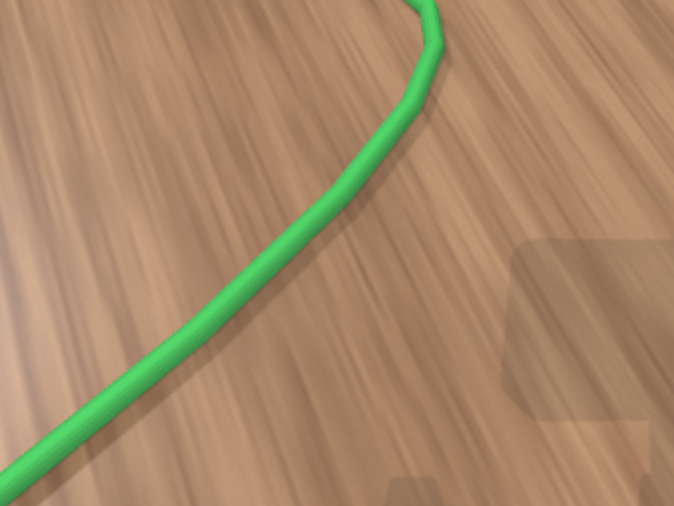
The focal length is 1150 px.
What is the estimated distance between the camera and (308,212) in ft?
0.927

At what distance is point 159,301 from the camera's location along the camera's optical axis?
27.3cm

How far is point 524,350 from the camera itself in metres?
0.268

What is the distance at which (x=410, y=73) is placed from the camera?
321 mm

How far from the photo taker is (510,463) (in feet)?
0.822

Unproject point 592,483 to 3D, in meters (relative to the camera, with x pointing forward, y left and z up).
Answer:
(0.248, -0.055, -0.049)

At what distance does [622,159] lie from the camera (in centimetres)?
30.4

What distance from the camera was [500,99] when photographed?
0.316m

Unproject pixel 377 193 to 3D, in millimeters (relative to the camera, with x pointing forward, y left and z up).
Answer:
(294, -10, 15)

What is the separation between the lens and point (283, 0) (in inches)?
13.28

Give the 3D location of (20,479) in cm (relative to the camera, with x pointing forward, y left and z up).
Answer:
(24.1, 6.3, -4.5)

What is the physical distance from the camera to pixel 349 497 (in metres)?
0.245
